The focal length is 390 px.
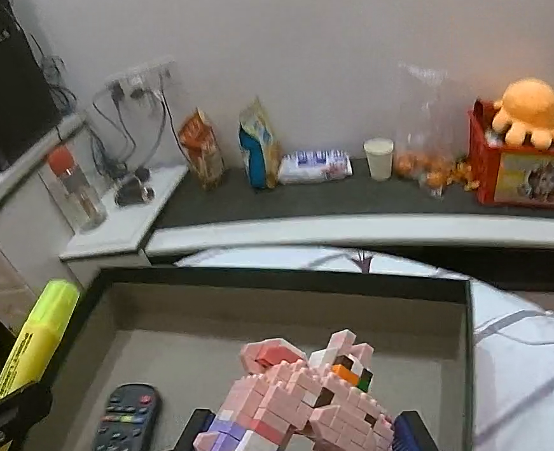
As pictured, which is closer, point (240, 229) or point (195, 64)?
point (240, 229)

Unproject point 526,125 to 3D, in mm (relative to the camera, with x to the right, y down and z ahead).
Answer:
(543, -259, 741)

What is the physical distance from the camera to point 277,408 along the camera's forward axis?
0.08 meters

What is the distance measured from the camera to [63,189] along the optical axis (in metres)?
1.00

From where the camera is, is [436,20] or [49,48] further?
[49,48]

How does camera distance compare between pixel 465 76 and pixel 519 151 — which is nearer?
pixel 519 151

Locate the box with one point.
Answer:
[463, 368]

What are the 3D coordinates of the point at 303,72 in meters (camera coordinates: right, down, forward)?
(0.063, -0.410, 0.986)

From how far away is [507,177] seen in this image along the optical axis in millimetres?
789

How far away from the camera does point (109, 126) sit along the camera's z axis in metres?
1.18

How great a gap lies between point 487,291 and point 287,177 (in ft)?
2.68

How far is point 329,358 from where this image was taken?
0.348ft

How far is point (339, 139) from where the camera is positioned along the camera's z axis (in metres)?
1.08

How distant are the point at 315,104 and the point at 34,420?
3.312ft

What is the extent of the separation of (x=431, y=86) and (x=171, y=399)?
2.686 feet

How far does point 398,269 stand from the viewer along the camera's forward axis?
0.31 meters

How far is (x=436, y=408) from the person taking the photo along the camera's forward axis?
8.00 inches

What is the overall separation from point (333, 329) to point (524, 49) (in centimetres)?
95.0
